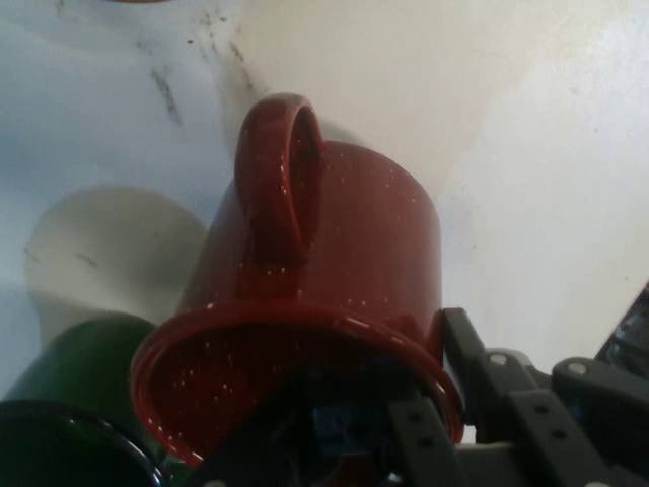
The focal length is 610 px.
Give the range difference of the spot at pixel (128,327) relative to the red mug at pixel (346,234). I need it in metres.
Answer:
0.127
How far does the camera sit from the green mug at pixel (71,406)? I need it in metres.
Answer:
0.216
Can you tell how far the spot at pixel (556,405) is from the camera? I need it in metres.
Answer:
0.113
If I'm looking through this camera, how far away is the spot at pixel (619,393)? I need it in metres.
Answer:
0.130
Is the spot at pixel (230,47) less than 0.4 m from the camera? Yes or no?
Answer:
yes
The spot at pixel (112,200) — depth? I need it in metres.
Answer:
0.269
